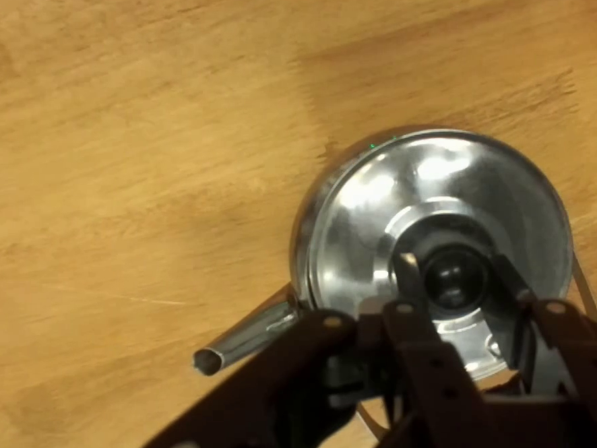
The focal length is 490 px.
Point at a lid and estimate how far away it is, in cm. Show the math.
Pixel: (443, 187)
Opposite edges: (314, 226), (563, 208)
Size in pixels = √((563 − 314)² + (226 − 208)²) = 250 px
Real size ≈ 8.8 cm
Depth = focal length × real size / size in pixels = 490 × 8.8 / 250 = 17.2 cm
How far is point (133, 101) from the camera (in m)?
0.248
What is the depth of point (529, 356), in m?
0.134
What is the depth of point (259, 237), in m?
0.263
